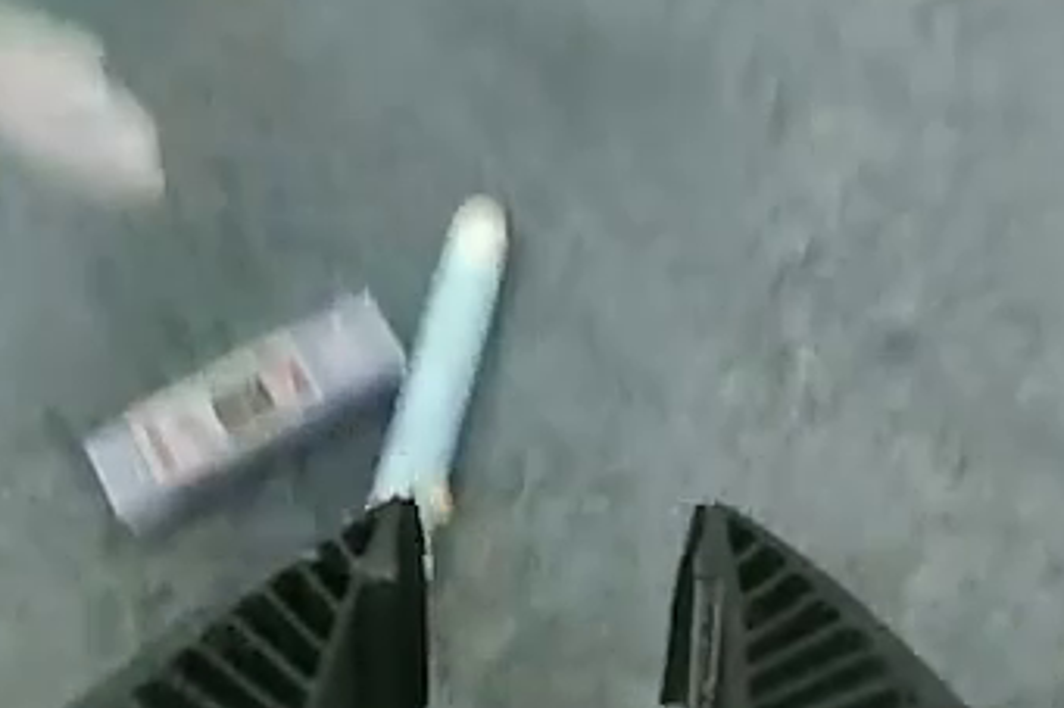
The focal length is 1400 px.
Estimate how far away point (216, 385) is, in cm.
27.8
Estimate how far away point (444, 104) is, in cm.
31.0
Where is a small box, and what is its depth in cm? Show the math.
Pixel: (322, 366)
Opposite edges: (104, 489), (389, 327)
Span in the image = sqrt((389 - 104)^2 + (489 - 327)^2) = 328 px
Real span ≈ 6.2 cm
Depth = focal length * real span / span in the image = 1400 * 6.2 / 328 = 26.5 cm
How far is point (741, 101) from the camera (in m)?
0.311
